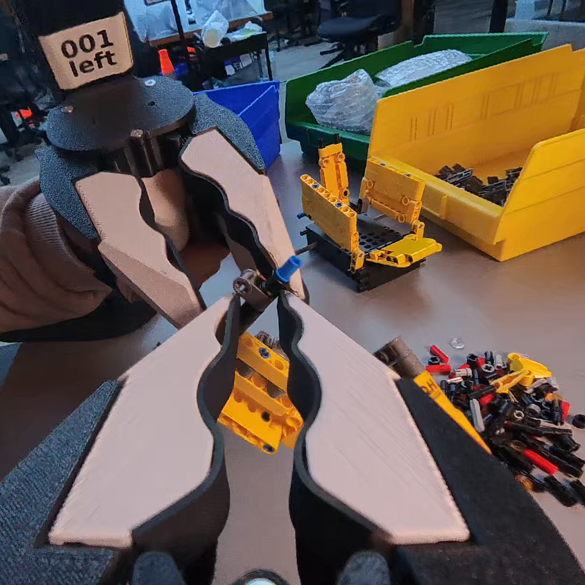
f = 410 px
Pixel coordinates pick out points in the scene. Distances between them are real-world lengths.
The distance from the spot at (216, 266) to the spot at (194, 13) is 293.5 centimeters.
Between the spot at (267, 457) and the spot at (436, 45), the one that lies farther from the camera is the spot at (436, 45).
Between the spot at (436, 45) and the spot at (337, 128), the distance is 28.1 centimeters.
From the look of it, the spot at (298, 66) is 513.9 centimeters from the camera.
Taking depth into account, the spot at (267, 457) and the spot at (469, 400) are 12.7 centimeters apart.
